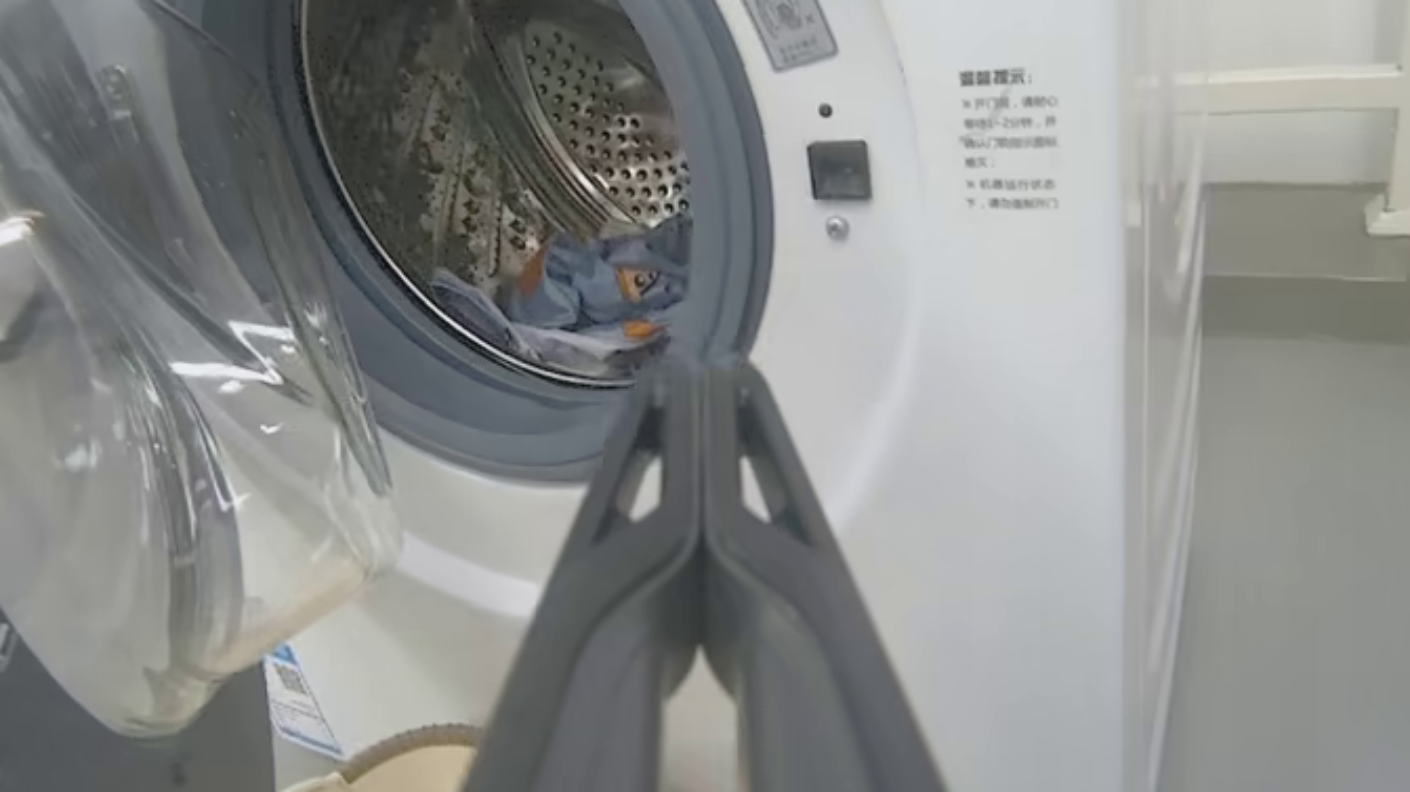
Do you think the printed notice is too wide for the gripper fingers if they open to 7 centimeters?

no

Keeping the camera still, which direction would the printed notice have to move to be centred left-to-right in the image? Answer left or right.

left

